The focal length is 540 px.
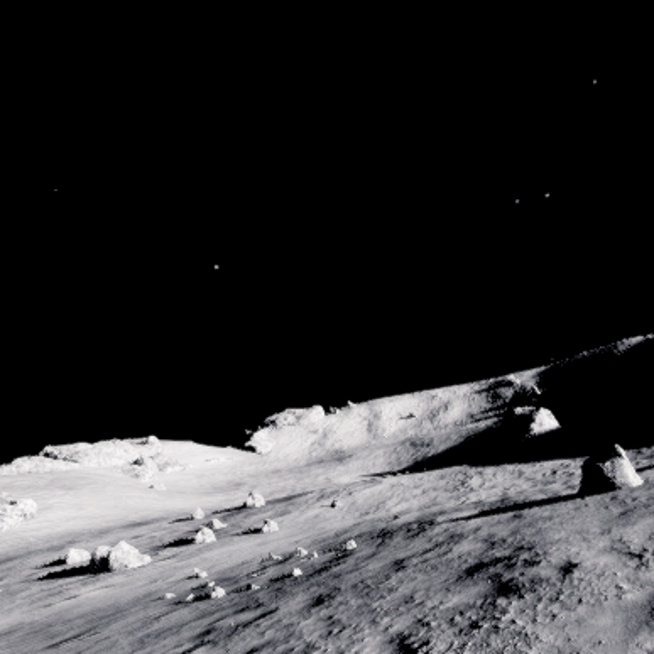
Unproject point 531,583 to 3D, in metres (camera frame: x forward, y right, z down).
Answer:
(7.67, 3.18, 4.03)

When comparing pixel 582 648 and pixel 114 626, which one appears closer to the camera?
pixel 582 648

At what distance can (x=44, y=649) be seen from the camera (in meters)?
12.5

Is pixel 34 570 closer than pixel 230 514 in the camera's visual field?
Yes

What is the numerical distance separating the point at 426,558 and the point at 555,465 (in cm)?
2385

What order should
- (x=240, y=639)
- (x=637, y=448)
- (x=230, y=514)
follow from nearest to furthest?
(x=240, y=639)
(x=637, y=448)
(x=230, y=514)

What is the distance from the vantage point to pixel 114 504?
75.1 metres

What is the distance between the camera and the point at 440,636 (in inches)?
260

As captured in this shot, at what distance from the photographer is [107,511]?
232ft

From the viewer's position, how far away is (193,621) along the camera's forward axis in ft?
37.7

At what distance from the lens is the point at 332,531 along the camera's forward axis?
22.6m

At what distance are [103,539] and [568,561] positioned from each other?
38984 mm

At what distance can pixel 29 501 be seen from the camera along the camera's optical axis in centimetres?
6269

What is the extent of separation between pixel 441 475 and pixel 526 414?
9.05 meters

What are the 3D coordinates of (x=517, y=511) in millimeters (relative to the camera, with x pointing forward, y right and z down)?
(15322, 5857, 5711)

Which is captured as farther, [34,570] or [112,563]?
[34,570]

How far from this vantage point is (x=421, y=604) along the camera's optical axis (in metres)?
8.16

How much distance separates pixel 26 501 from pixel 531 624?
68.1 m

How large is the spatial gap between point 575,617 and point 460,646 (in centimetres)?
147

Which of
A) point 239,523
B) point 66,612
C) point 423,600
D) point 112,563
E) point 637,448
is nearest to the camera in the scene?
point 423,600

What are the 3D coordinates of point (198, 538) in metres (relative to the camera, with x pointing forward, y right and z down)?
(28.61, -6.47, 11.30)

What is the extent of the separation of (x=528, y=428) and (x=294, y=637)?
1366 inches

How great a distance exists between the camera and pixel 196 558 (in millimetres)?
23299
